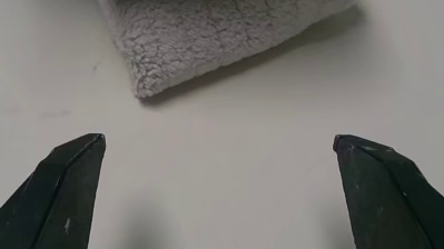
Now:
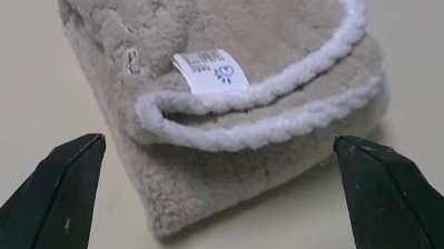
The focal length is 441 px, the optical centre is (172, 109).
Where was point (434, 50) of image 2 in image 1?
out of view
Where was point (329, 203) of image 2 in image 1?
[307, 75]
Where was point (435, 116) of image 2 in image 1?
[417, 3]
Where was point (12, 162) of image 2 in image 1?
out of view
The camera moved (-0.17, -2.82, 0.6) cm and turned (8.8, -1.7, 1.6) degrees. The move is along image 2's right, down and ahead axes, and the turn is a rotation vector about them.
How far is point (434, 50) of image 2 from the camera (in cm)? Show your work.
Same point in image 1: out of view, so can't triangulate
Estimated depth ≈ 26.4 cm
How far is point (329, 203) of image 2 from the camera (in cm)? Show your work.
Same point in image 1: (307, 75)
Lens distortion: small
Corrected for the turn = (307, 75) rotated by (-8.8, 1.7, -1.6) degrees = (321, 139)
Disparity in y = 139 − 203 = -64 px
Pixels from centre = 139 − 109 = 30 px
Depth = (focal length × move down − pixels from centre × move ahead) ÷ disparity = (441 × (-2.82) − 30 × 0.6) ÷ (-64) = (-1243.62 − 18) ÷ (-64) = -1261.62 ÷ (-64) = 19.7 cm
